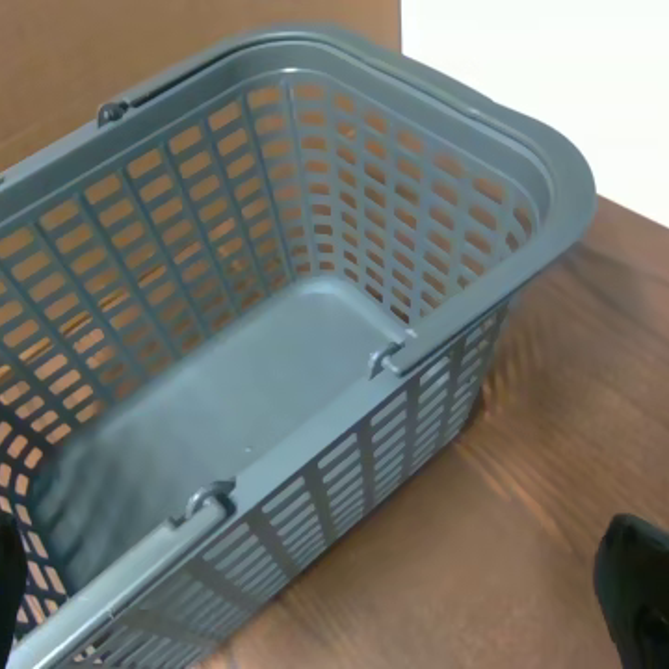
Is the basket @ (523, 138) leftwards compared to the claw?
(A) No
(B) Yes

A

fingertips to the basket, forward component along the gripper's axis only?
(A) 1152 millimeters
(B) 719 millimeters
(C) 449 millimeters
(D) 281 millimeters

D

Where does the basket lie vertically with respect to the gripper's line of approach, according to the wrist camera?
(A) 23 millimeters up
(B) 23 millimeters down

A

